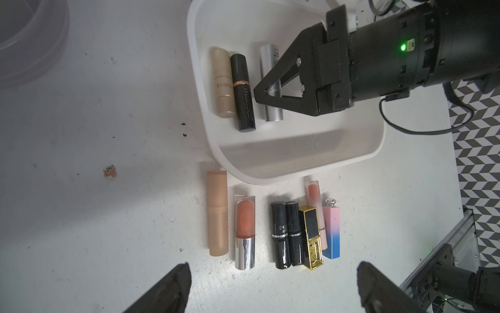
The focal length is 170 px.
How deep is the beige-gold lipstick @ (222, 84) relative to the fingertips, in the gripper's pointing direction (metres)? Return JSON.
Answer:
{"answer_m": 0.161}
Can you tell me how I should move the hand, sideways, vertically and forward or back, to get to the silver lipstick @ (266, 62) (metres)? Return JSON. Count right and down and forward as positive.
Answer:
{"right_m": 0.002, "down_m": -0.100, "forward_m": 0.190}
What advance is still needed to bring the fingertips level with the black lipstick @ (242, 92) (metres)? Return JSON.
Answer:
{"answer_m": 0.161}
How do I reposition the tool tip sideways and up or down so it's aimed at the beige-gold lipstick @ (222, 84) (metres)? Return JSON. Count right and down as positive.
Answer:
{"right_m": -0.050, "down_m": -0.078}
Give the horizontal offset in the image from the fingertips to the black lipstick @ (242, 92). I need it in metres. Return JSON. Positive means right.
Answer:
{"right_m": -0.027}
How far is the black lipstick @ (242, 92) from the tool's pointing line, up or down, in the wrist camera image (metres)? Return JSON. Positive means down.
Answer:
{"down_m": -0.070}
